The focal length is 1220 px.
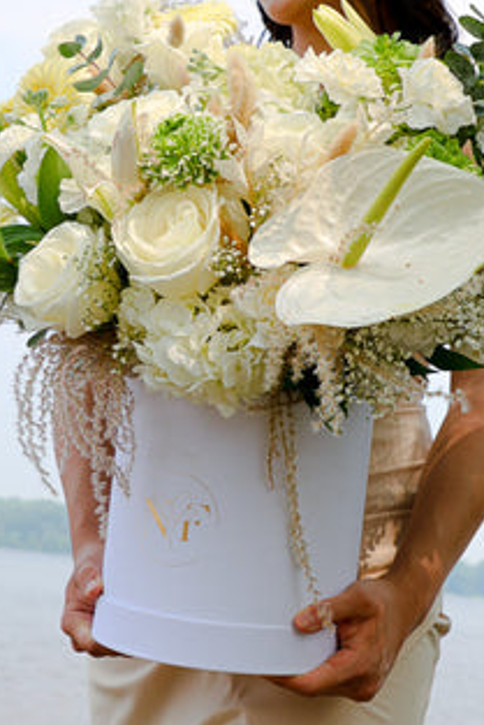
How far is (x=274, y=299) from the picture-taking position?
1316mm

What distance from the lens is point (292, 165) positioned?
1345 mm

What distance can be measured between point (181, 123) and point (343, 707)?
875mm

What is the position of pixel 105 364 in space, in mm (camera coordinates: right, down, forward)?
(-164, 2, 1461)

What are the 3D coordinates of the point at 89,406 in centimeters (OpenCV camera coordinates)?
(-21, 6, 167)

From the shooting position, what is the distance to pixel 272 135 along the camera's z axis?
1.34 m

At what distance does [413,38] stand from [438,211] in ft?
3.09

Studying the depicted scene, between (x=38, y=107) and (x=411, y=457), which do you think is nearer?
(x=38, y=107)

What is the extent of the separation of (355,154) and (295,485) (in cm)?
40

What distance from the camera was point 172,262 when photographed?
129 centimetres

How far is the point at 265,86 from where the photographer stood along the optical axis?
1.44 metres

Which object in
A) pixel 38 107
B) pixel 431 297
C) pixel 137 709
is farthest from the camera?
pixel 137 709

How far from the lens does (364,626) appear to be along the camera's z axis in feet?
5.15

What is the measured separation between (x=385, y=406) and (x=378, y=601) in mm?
314

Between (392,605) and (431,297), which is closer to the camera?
(431,297)

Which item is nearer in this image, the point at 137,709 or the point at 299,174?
the point at 299,174

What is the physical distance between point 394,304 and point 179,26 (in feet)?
1.57

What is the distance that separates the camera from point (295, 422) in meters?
1.44

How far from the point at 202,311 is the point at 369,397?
0.21 m

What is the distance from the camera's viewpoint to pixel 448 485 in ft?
5.72

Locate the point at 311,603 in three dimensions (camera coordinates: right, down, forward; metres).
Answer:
(0.08, 0.29, 1.51)

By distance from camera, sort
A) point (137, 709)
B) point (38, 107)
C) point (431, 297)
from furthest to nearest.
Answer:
1. point (137, 709)
2. point (38, 107)
3. point (431, 297)

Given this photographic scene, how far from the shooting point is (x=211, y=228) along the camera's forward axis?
1.31 meters
